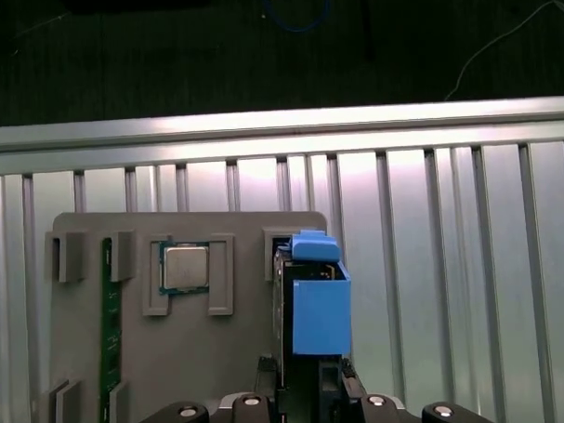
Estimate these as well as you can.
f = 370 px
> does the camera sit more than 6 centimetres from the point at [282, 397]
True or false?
True
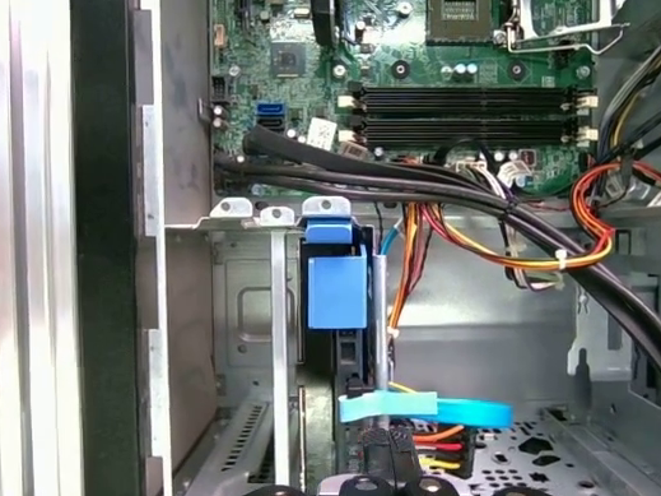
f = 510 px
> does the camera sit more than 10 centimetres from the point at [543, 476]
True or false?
True
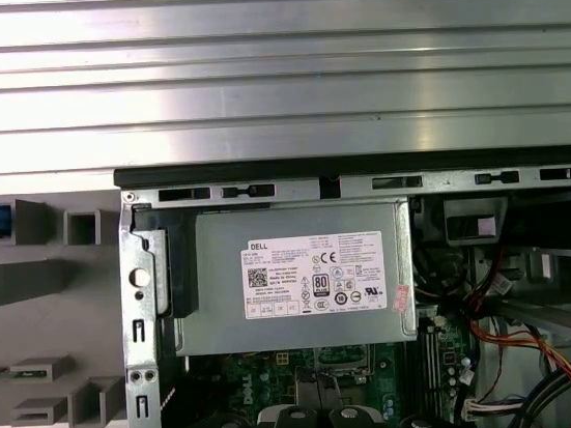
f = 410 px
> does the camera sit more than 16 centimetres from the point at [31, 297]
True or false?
True
